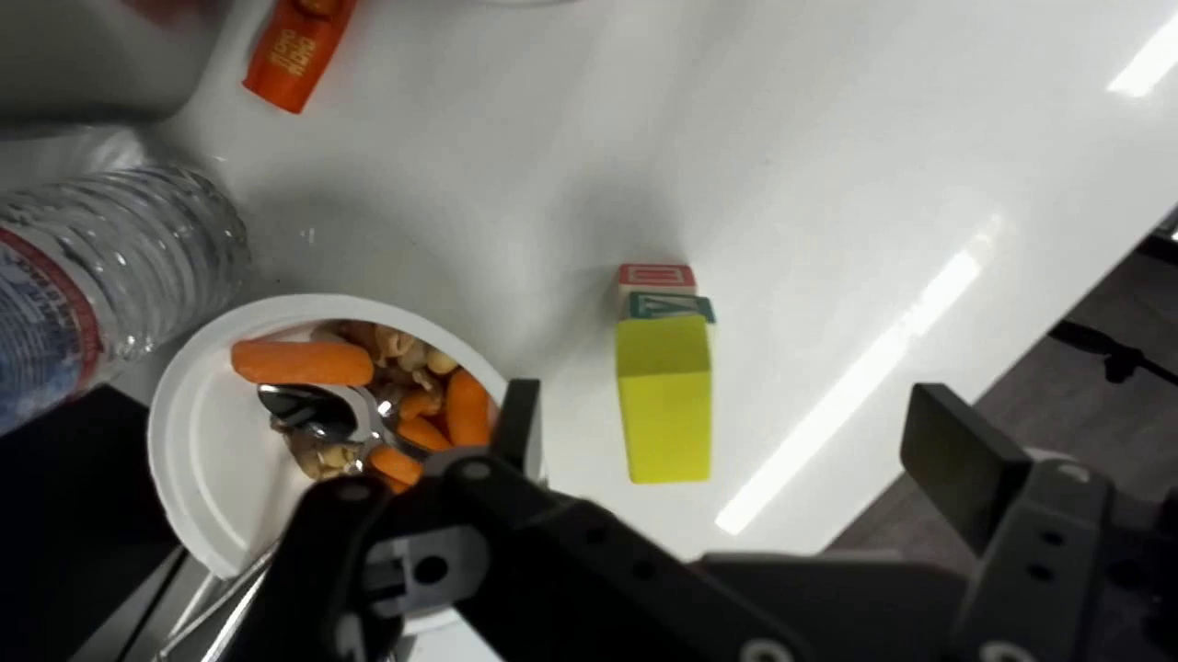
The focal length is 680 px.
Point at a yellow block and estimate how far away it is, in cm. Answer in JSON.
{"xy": [664, 359], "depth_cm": 20.0}
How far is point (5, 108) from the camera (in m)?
0.179
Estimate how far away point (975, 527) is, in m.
0.131
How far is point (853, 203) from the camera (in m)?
0.269
